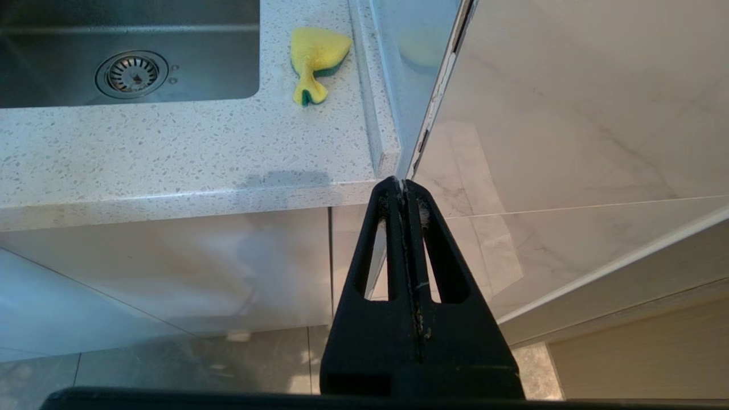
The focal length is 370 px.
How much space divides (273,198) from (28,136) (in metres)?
0.208

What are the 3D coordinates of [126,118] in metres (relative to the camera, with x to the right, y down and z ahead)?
(-0.208, -0.079, 0.318)

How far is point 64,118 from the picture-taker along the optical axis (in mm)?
312

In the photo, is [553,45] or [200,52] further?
[200,52]

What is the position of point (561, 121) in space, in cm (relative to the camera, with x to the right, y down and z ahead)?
(12.4, -5.5, 23.2)

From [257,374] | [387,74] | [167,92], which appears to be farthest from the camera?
[257,374]

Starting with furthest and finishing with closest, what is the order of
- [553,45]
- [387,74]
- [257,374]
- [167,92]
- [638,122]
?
[257,374] > [167,92] > [387,74] > [638,122] > [553,45]

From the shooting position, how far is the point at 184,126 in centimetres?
31.9

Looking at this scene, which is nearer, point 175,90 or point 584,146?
point 584,146

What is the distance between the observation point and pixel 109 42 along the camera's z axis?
25.18 inches

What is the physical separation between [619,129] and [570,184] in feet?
0.226

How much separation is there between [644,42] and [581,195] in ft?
0.542

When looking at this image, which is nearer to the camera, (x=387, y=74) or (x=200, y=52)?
(x=387, y=74)

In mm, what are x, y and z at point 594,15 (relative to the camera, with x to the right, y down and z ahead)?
(104, -88, 166)

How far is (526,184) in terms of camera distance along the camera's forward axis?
11.83 inches

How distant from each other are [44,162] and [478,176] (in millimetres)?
344

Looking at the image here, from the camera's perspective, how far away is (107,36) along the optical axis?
64.9cm

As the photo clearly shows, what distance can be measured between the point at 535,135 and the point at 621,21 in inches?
3.26

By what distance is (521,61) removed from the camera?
0.614 ft

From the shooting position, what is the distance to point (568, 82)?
20.2 centimetres

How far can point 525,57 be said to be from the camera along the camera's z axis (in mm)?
185

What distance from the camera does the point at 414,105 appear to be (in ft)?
0.789
